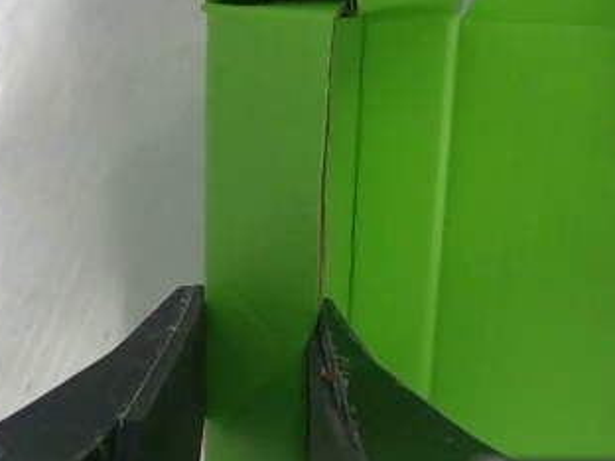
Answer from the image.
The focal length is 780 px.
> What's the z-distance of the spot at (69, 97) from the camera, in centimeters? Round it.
roughly 18 cm
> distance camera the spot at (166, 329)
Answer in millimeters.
roughly 119 mm
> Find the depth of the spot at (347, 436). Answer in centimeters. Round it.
roughly 8 cm
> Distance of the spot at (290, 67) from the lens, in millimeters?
roughly 118 mm
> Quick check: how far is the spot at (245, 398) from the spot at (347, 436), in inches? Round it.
roughly 2 in
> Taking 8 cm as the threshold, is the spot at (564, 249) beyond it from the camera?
yes
